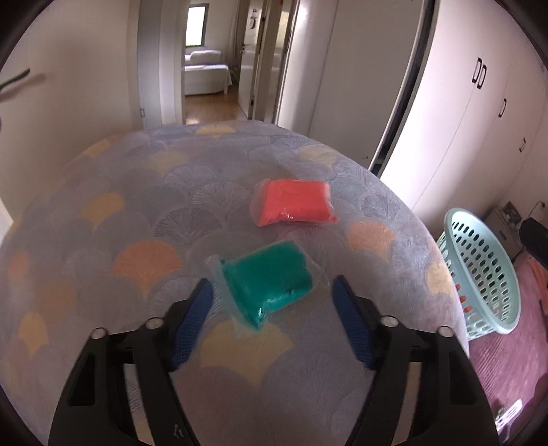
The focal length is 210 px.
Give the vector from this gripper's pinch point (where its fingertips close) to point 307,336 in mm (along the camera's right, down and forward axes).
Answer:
(21, 34, -12)

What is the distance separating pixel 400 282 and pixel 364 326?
104 mm

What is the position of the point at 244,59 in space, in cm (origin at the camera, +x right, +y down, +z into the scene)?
(-39.4, -223.0, 212.9)

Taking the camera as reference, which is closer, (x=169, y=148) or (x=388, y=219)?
(x=388, y=219)

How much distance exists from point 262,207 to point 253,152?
0.098 m

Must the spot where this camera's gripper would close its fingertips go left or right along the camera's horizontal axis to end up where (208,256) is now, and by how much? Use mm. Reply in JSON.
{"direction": "left", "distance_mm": 47}

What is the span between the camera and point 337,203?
201 mm

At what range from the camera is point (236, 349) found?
0.108 metres

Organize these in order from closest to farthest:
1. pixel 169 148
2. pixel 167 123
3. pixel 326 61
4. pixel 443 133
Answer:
pixel 169 148
pixel 443 133
pixel 326 61
pixel 167 123

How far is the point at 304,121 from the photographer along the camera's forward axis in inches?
39.95

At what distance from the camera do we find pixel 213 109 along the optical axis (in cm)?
245.3

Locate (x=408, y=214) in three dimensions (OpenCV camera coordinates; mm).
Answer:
(156, -15, 208)

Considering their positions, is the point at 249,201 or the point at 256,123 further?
the point at 256,123

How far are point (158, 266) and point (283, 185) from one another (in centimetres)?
12.1

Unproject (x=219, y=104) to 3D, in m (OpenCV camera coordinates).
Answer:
(-0.806, -1.800, 2.640)

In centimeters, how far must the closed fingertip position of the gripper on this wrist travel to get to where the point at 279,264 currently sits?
1.4

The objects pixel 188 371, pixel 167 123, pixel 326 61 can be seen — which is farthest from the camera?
pixel 167 123

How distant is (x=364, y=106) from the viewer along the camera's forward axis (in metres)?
0.600

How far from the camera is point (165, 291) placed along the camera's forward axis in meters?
0.123

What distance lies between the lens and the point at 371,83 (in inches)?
20.99

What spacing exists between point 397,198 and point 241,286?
0.212 metres

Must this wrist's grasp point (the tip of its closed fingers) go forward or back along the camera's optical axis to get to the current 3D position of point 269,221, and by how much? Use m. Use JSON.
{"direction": "forward", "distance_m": 0.036}

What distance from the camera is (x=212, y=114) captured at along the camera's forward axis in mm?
2341

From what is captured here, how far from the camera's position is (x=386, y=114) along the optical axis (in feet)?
1.652

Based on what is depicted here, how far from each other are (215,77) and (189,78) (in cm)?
43.8

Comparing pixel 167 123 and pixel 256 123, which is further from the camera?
pixel 167 123

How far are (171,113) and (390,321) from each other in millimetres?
2403
